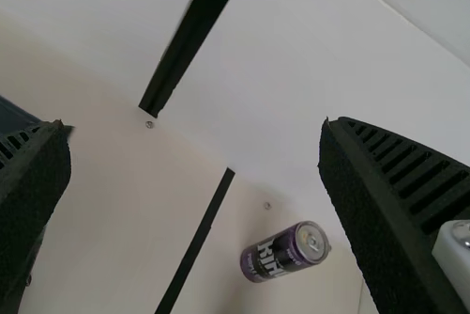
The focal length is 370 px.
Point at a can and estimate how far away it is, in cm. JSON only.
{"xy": [298, 247], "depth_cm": 47.6}
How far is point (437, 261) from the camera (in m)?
0.062
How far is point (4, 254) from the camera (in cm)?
7.8
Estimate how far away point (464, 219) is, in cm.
7.0
